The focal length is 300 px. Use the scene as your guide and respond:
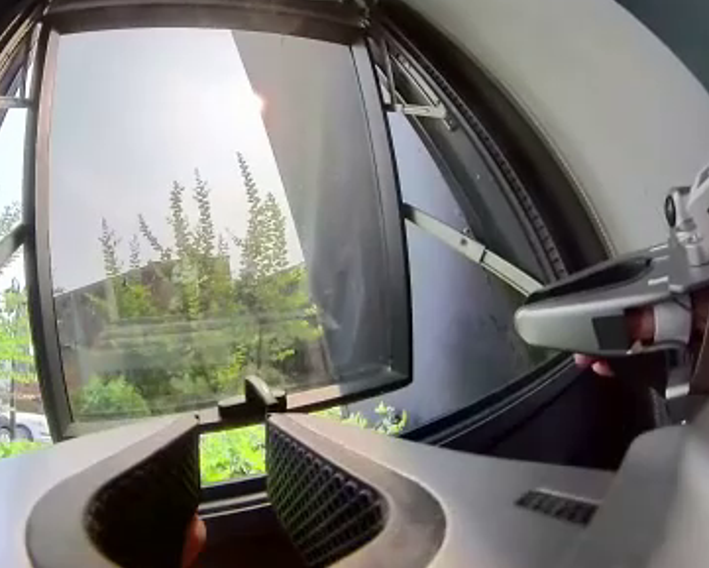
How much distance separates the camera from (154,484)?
6.1 cm

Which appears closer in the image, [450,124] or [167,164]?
[167,164]

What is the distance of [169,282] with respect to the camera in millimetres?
418

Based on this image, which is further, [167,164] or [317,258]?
[317,258]

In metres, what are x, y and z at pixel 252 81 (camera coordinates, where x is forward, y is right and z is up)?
(0.486, -0.173, 0.400)

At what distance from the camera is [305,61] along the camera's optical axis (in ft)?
1.808

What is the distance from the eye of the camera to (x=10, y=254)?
21.5cm

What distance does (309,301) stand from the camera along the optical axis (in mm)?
567

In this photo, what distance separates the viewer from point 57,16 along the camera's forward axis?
0.752ft

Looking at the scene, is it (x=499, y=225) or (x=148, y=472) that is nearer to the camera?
(x=148, y=472)

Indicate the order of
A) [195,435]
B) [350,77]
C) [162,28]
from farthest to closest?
1. [350,77]
2. [162,28]
3. [195,435]

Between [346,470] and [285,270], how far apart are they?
1.595ft

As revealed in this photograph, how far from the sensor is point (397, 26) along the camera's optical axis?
0.524 metres

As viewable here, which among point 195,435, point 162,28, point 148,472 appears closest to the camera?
point 148,472

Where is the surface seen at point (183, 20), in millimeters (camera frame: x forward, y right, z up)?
(387, -283, 521)

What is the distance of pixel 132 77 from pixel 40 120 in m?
0.186

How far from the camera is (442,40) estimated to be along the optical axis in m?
0.485

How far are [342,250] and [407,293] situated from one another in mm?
154

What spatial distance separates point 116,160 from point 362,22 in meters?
0.612

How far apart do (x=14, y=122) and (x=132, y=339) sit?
40.8 cm

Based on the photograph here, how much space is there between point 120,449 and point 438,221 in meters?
0.566

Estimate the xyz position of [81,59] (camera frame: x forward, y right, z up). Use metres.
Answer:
(0.295, -0.449, 0.419)

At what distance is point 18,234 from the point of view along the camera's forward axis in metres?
0.233
